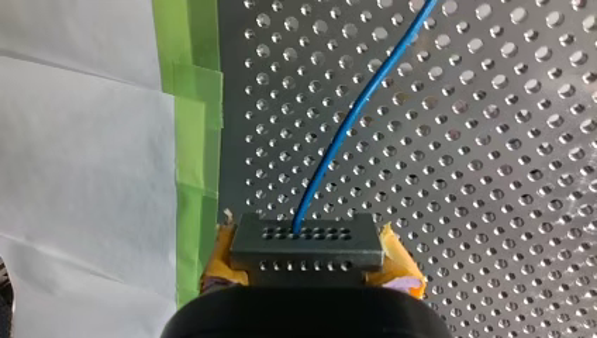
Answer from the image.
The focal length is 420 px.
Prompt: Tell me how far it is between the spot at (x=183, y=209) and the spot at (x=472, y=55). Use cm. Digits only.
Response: 27.1

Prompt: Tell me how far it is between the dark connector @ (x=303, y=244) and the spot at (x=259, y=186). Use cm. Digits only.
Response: 24.7

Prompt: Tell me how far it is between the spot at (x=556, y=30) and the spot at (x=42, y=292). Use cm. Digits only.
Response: 61.5

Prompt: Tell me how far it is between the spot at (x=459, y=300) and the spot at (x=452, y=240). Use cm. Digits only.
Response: 6.3

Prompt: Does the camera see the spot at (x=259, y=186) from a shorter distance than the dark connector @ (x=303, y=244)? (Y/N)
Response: N

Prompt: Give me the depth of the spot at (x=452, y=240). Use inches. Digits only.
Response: 13.3

